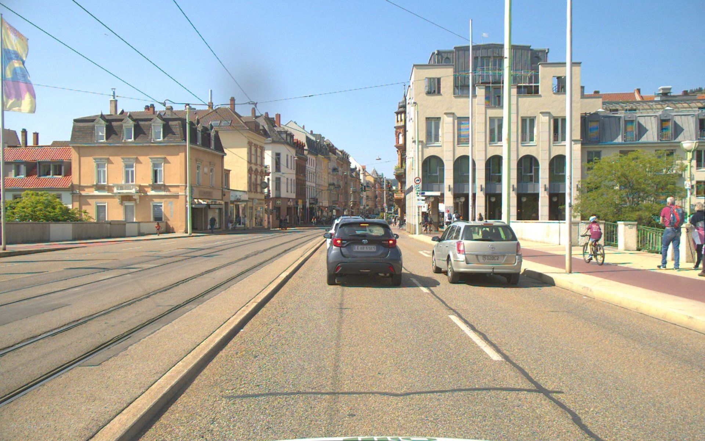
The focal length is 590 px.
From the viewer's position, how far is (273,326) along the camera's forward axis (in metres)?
8.34

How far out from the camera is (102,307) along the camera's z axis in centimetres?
980

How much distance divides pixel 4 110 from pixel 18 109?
57 centimetres

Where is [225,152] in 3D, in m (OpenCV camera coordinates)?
(-16.94, -7.81, 75.50)

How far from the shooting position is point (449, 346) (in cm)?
703

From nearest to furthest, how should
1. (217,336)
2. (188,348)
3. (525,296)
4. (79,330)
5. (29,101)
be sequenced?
(188,348), (217,336), (79,330), (525,296), (29,101)

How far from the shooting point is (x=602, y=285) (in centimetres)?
1224

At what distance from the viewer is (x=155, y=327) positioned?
25.9ft

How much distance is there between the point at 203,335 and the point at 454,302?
5200mm

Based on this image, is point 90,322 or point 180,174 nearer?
point 90,322

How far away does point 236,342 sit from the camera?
7231 mm

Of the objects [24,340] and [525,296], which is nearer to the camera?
[24,340]

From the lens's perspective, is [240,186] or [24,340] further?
[240,186]

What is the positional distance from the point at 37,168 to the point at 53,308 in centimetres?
5738

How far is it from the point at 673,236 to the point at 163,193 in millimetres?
48720

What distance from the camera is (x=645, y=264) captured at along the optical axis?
16728 mm

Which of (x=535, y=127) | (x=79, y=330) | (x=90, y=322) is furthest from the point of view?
(x=535, y=127)

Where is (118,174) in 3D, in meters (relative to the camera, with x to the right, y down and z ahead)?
(-22.92, -3.92, 56.64)

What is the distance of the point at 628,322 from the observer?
355 inches

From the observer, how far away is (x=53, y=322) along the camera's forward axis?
832cm

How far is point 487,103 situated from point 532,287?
1756 inches

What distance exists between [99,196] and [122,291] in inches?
1950

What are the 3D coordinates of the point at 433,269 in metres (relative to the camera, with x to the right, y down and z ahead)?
(2.32, 1.54, 18.34)
